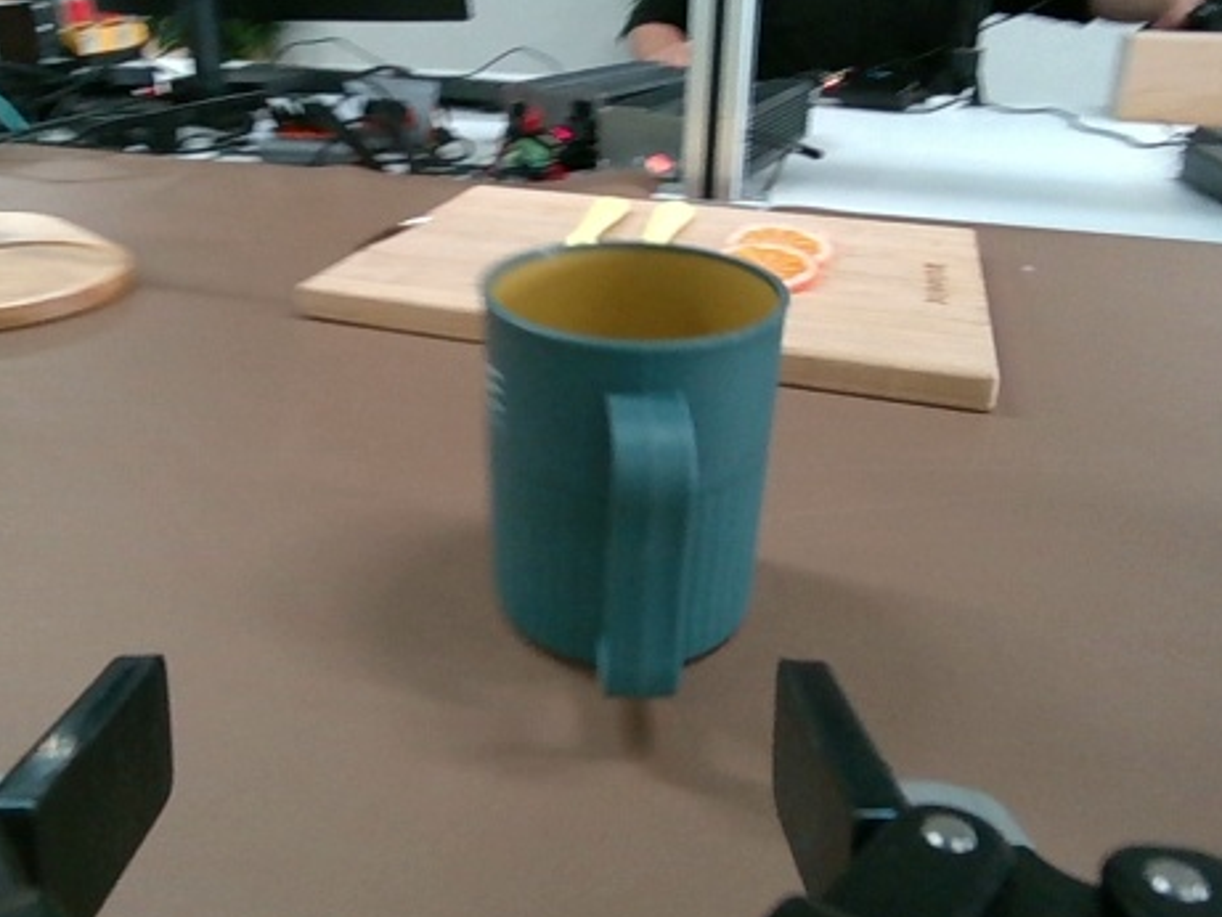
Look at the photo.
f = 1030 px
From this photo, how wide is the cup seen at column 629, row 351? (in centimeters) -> I'd estimate 7.1 centimeters.
